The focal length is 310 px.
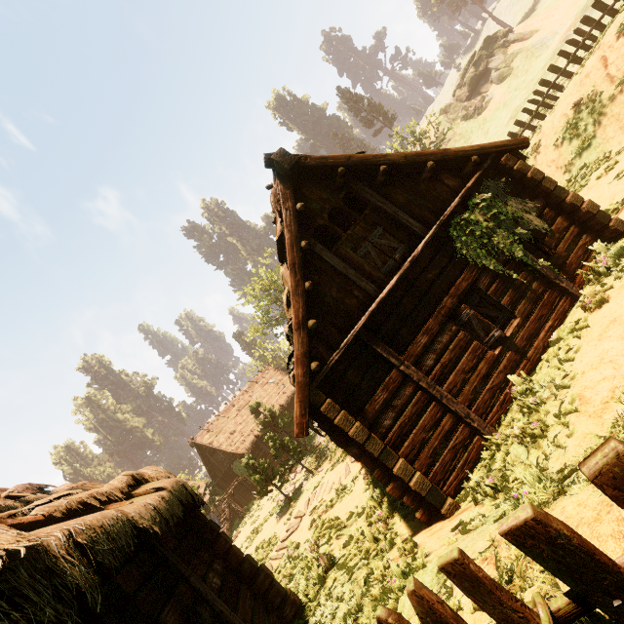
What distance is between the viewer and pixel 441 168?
27.7 feet

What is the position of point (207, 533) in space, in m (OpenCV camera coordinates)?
(-2.24, 4.73, 6.66)

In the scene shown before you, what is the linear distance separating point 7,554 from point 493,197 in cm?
1016

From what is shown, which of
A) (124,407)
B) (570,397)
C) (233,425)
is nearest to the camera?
(570,397)

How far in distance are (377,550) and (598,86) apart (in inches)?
743

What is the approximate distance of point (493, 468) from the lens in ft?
19.5

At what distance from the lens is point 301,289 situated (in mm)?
7023

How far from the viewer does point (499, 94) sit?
39562mm

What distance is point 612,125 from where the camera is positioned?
12344 millimetres

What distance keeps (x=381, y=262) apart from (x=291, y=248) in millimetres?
2350

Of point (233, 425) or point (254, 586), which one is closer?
point (254, 586)

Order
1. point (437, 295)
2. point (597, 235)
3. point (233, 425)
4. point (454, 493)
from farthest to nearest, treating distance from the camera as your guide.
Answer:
point (233, 425) → point (597, 235) → point (437, 295) → point (454, 493)

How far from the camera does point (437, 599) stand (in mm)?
2275

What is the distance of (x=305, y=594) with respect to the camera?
21.3 ft

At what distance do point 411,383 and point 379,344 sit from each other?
1089 mm

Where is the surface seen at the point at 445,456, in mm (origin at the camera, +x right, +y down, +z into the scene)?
(2766, 3009, 6484)

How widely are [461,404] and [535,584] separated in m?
4.37

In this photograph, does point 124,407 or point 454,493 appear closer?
point 454,493

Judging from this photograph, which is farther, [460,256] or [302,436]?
[460,256]

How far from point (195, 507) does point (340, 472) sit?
829 cm

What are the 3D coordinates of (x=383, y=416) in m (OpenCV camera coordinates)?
(1.52, 2.23, 6.64)

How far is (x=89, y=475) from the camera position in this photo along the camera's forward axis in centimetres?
6738

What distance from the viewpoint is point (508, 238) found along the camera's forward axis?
7.57 meters
